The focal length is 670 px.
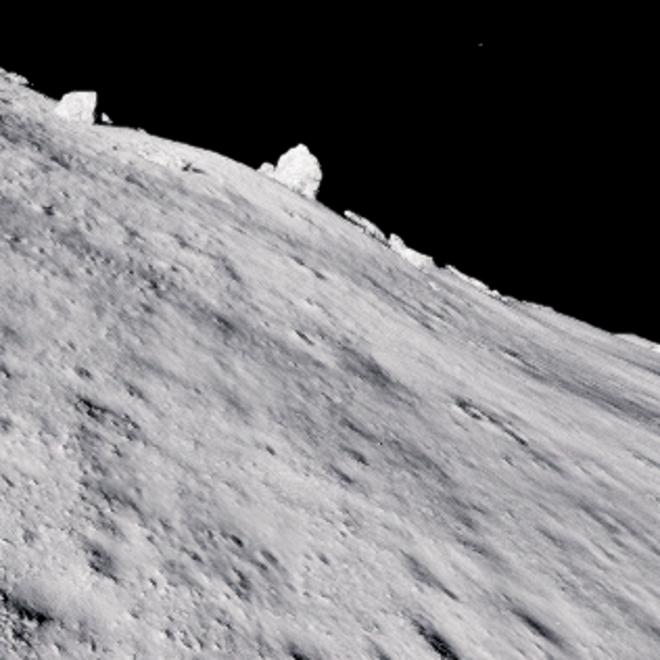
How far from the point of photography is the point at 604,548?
528 inches

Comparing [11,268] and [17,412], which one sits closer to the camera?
[17,412]

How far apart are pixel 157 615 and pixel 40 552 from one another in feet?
4.51

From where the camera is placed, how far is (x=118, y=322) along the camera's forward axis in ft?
45.3

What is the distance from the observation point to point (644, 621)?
1149 cm

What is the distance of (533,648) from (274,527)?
3598 mm

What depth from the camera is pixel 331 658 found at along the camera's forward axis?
7.84 m

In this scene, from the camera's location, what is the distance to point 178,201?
29391mm

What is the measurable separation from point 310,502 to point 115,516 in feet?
10.3

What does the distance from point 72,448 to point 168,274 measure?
9.62 meters

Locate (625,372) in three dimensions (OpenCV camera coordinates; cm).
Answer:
(1622, 196, 3902)

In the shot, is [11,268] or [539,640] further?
[11,268]

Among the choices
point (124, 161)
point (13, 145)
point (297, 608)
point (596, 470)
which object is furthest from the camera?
point (124, 161)

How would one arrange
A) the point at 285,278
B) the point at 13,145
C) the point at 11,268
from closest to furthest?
the point at 11,268, the point at 285,278, the point at 13,145

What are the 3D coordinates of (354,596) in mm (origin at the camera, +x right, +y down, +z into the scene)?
(254, 3136, 8994)

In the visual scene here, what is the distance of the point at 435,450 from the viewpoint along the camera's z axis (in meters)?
14.5

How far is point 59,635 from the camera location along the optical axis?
6540 millimetres

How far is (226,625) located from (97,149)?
31469mm

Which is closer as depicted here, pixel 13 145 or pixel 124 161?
pixel 13 145

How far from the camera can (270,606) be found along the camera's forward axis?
8.16m

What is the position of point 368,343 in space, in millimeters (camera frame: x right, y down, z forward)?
(1077, 236, 20170)

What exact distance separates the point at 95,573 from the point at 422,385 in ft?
39.7

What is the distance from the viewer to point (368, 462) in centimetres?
1264
